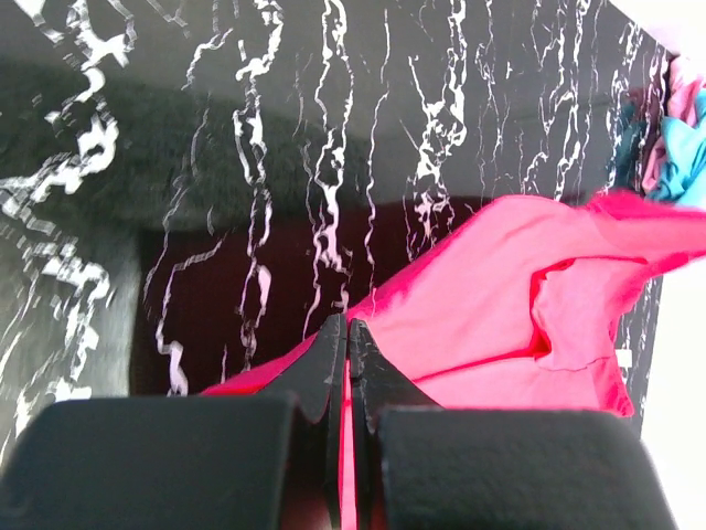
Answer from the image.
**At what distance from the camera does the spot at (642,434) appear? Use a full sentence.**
The camera is separated from the spot at (642,434) by 3.2 cm.

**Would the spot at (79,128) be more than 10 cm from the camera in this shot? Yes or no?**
yes

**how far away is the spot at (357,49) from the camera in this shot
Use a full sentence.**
Measured from the camera, the spot at (357,49) is 31.2 cm away.

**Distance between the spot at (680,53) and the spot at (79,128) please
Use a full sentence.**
The estimated distance from the spot at (79,128) to the spot at (680,53) is 80.9 cm.

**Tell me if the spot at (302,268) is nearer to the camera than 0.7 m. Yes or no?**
yes

